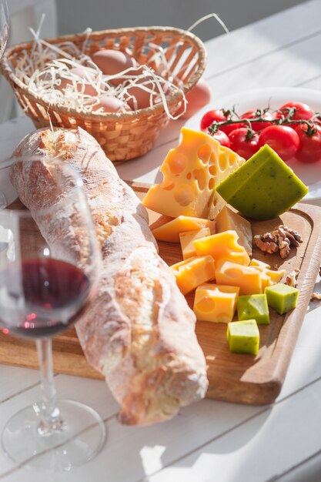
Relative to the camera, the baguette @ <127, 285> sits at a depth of 1024 mm.
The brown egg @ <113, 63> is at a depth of 1379 mm.
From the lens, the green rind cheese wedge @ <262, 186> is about 1206 mm away.
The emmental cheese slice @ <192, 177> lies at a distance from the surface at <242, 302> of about 183 mm.
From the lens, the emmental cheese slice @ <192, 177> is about 1207 mm away.
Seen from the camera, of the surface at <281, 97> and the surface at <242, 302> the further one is the surface at <281, 97>.
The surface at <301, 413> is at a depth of 1019 mm.
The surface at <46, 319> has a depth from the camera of 891 mm.
